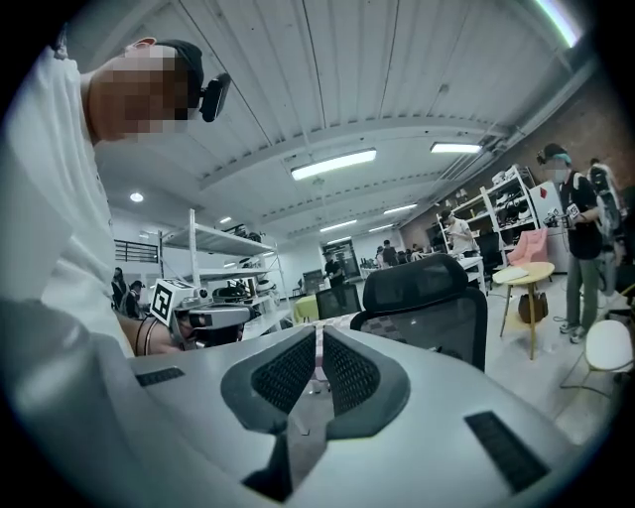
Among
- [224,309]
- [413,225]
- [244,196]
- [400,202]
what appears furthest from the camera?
[413,225]

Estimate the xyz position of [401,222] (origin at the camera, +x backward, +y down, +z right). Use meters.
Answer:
(-4.815, -1.023, 2.901)

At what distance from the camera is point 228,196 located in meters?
2.477

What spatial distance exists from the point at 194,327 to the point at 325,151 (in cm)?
243.8

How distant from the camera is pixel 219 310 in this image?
21.5cm

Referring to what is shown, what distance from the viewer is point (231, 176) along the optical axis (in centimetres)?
176.7

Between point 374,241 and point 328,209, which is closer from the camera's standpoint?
point 328,209

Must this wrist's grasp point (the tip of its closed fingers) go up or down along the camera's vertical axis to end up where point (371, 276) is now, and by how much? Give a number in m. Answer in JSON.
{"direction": "down", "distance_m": 0.036}

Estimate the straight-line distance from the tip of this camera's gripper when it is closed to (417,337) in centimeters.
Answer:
57.7

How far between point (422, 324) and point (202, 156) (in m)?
2.592

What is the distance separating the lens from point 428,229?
4.595 metres

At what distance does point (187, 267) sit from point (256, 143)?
562.4 cm

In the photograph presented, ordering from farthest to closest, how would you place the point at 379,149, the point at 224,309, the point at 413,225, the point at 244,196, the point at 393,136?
the point at 413,225, the point at 244,196, the point at 379,149, the point at 393,136, the point at 224,309

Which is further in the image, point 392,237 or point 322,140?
point 392,237

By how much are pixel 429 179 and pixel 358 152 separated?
2.930 m

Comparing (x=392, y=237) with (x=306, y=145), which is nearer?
(x=306, y=145)

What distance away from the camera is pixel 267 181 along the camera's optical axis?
241.9 cm

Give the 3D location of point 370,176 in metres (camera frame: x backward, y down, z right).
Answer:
(-2.985, -1.656, 1.144)

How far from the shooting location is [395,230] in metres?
4.859

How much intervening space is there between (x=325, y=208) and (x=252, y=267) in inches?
99.44

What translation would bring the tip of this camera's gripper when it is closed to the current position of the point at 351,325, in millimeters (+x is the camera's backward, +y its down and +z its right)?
(-458, 245, 143)

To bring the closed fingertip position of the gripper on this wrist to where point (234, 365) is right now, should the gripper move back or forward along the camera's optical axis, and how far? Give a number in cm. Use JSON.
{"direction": "back", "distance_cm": 5.5}

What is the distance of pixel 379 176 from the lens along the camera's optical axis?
9.996ft

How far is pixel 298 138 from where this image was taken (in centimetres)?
165.1

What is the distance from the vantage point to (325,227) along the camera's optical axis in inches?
178.87

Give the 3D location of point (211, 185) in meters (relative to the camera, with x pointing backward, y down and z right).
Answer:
(-1.786, -0.957, -1.511)

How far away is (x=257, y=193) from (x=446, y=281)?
9.994 feet
